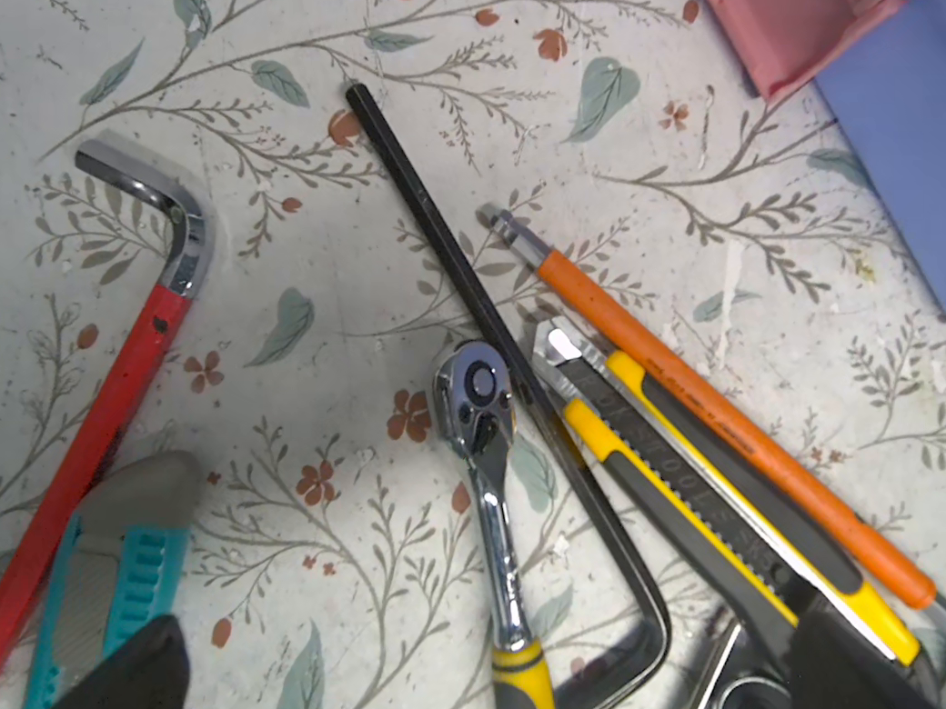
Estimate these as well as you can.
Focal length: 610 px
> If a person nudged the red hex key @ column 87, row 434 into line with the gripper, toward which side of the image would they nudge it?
right
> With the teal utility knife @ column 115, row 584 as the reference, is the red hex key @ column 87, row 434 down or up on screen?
up
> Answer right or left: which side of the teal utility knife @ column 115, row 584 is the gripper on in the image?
right
